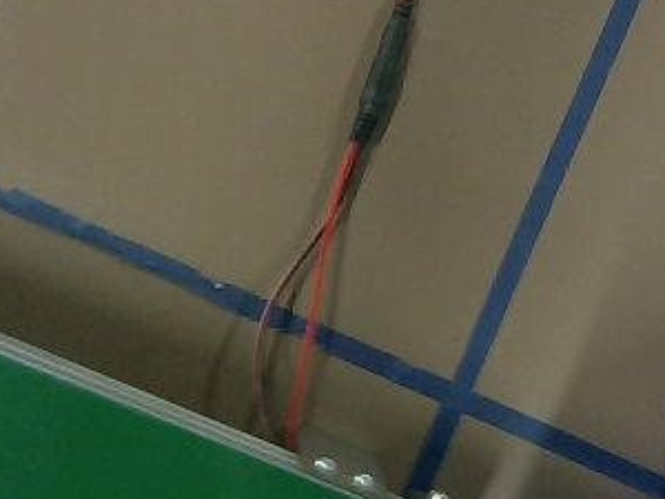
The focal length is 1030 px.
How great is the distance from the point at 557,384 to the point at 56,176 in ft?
0.717

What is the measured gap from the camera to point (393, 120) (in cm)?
41.5

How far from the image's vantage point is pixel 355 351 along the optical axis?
419 millimetres

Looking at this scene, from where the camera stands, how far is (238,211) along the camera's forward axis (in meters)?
0.414

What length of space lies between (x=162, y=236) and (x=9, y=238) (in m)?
0.059

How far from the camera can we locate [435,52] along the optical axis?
41.5 cm

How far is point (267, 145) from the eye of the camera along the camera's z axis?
16.28 inches

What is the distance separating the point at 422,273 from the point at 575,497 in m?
0.114

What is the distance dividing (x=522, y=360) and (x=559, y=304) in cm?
2.8

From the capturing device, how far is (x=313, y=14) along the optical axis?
412 mm

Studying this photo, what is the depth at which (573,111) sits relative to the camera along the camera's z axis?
41.9cm

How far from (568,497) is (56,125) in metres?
0.256

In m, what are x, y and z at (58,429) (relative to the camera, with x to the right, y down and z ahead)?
(-0.089, 0.059, 0.343)

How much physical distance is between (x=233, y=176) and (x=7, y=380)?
12.1 centimetres

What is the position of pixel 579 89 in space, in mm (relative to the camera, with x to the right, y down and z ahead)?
(102, -66, 419)

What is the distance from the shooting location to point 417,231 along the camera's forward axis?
1.371 feet

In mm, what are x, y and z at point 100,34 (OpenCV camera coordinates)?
(-91, -84, 408)

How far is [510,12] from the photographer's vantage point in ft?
1.364
